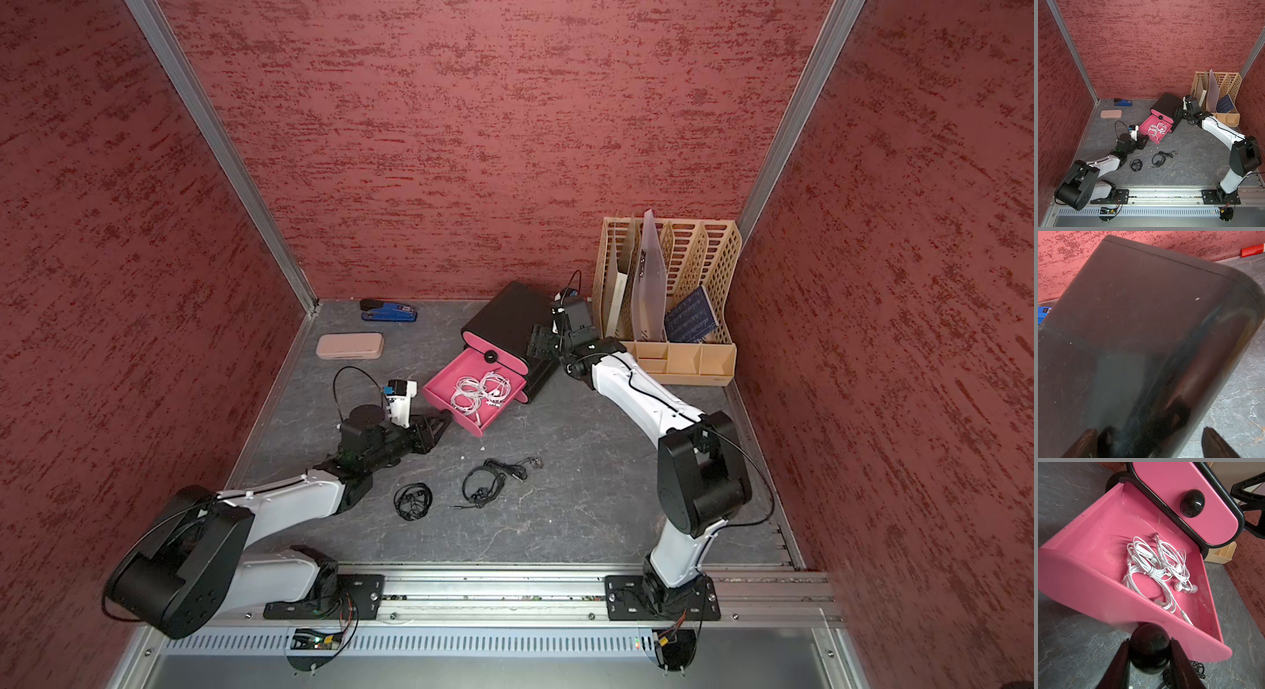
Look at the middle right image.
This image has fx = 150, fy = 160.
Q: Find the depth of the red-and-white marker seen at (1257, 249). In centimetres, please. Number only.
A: 29.9
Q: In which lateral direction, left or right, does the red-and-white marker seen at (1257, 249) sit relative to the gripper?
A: right
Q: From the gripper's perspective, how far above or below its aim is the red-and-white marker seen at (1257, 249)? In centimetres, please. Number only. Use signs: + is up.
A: 12.4
